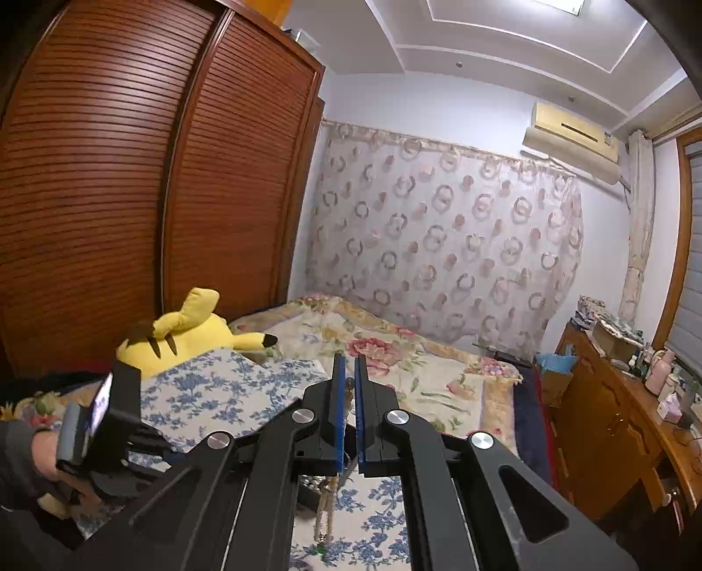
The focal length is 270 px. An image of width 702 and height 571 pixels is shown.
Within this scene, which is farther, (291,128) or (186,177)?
(291,128)

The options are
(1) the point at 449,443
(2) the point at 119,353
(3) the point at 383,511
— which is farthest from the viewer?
(2) the point at 119,353

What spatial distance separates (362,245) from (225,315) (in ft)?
4.502

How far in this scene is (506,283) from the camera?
184.5cm

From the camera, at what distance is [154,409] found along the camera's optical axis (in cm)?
33.9

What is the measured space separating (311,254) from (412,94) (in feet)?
5.776

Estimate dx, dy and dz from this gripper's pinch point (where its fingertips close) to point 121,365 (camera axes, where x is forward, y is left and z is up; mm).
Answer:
(46, 209, -27)

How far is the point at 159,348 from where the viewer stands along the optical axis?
2.004ft

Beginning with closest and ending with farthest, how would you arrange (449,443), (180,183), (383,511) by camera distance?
(449,443) < (383,511) < (180,183)

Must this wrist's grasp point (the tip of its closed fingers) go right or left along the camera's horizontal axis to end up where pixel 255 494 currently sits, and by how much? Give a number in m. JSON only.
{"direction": "left", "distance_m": 0.023}

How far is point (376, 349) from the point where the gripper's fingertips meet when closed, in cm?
119.5

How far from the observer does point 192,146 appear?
73.9 cm

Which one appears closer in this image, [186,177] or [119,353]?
[119,353]

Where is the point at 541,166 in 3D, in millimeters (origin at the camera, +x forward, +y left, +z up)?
(1530, -1488, 1006)

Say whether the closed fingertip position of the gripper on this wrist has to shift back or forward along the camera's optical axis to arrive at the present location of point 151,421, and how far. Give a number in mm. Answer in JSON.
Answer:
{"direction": "forward", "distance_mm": 186}

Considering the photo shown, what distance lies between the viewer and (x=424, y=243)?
206.4 cm

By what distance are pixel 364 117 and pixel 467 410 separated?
7.703ft

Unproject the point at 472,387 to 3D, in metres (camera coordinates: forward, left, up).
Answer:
(1.096, -0.562, -0.414)

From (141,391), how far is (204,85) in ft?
3.220

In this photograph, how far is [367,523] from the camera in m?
0.254

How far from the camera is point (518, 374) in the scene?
1.208 metres

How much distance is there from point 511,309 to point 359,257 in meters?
1.343

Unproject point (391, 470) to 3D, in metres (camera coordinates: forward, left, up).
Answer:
(0.066, -0.012, -0.050)

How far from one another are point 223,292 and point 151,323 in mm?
583

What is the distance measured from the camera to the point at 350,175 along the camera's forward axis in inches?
85.61

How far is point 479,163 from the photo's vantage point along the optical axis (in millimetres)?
1745
